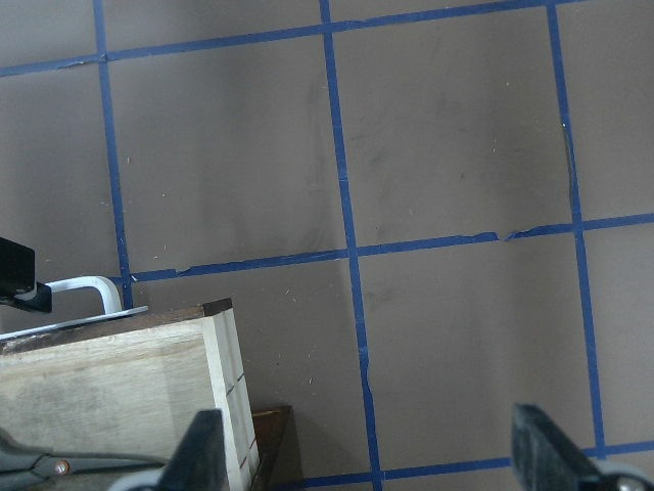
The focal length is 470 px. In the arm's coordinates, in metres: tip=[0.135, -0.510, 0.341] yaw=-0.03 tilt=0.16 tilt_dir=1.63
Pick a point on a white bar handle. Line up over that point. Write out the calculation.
White bar handle: at (107, 291)
Going straight down, the gripper lands at: (349, 321)
Error right in the image ≈ -0.226 m
Error up in the image ≈ 0.038 m
Image right, in the arm's axes = (cos(yaw), sin(yaw)) = (cos(-0.03), sin(-0.03)) = (1.000, -0.030)
Image up, in the arm's axes = (-sin(yaw), cos(yaw)) = (0.030, 1.000)
Move = error right × image right + error up × image up = -0.226 × (1.000, -0.030) + 0.038 × (0.030, 1.000) = (-0.225, 0.045) m
New position = tip + move = (0.135, -0.510) + (-0.225, 0.045) = (-0.090, -0.465) m
Distance to move = √((-0.225)² + 0.045²) = 0.229 m
Lined up already (within 0.02 m)? 0.229 ≥ 0.02, so no
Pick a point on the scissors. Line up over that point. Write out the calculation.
Scissors: at (26, 467)
Going straight down, the gripper lands at: (349, 321)
Error right in the image ≈ -0.261 m
Error up in the image ≈ -0.099 m
Image right, in the arm's axes = (cos(yaw), sin(yaw)) = (cos(-0.03), sin(-0.03)) = (1.000, -0.030)
Image up, in the arm's axes = (-sin(yaw), cos(yaw)) = (0.030, 1.000)
Move = error right × image right + error up × image up = -0.261 × (1.000, -0.030) + (-0.099) × (0.030, 1.000) = (-0.264, -0.091) m
New position = tip + move = (0.135, -0.510) + (-0.264, -0.091) = (-0.129, -0.601) m
Distance to move = √((-0.264)² + (-0.091)²) = 0.279 m
Lined up already (within 0.02 m)? 0.279 ≥ 0.02, so no
